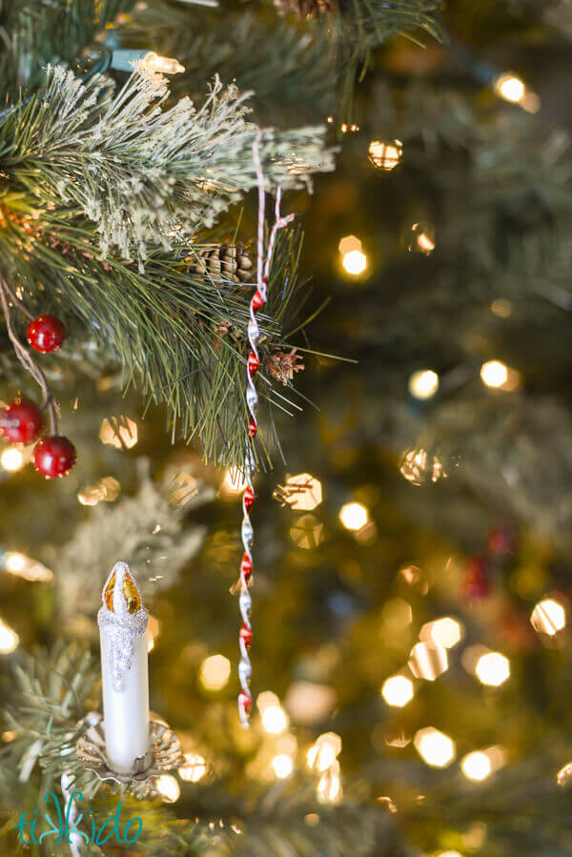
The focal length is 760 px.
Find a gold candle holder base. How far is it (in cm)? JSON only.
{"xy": [142, 764], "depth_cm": 33.2}
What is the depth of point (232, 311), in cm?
30.7
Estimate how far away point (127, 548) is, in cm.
38.7
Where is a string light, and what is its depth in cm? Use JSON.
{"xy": [145, 62], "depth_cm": 30.6}
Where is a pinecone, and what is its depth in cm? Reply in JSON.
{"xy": [225, 263], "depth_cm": 30.4}
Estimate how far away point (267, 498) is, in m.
0.39
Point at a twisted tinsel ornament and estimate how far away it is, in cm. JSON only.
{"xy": [253, 425], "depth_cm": 29.7}
